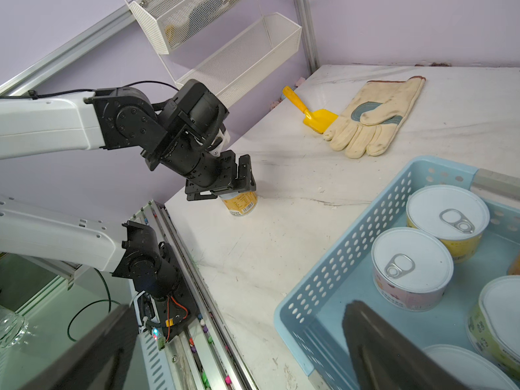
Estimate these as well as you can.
- How far must the arm move sideways so the gripper is aligned with the small lit board seen at (165, 323)? Tell me briefly.
- 13.2 centimetres to the left, more or less.
- how much further forward from the jaw tips to the small lit board seen at (165, 323)
Tell me briefly.
- Roughly 19.1 centimetres ahead of the tips.
